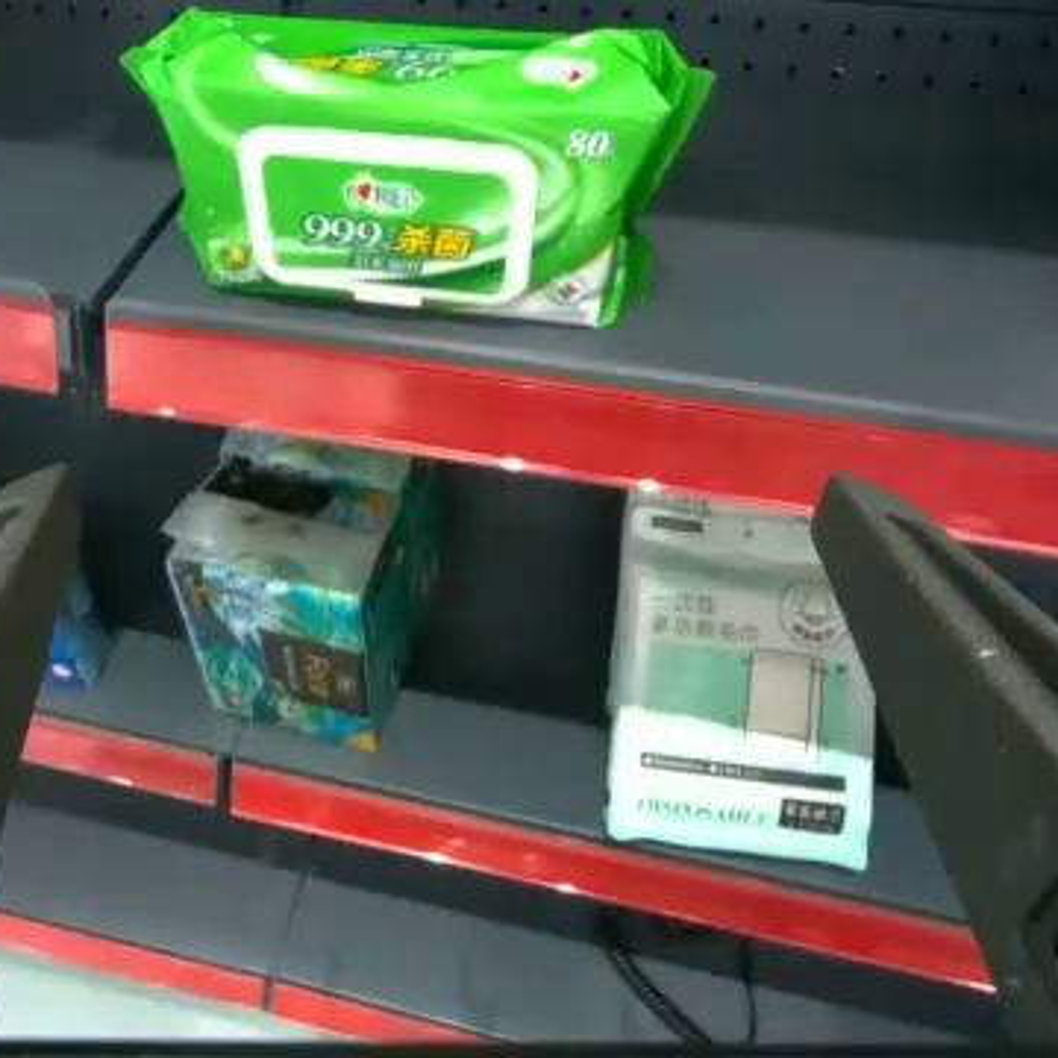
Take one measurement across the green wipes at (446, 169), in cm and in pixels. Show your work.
True size ≈ 18.8 cm
Opposite edges: (173, 157), (663, 180)
Size in the image = sqrt((663 - 173)^2 + (180 - 157)^2) = 491 px
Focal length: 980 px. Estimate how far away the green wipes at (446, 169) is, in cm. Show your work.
Distance from the camera = focal length * true size / size in the image = 980 * 18.8 / 491 = 37.5 cm
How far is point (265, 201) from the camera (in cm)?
38.1
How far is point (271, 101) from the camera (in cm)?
35.5
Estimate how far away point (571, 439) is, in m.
0.40
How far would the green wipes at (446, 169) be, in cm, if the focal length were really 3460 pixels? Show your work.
Distance from the camera = focal length * true size / size in the image = 3460 * 18.8 / 491 = 132.5 cm
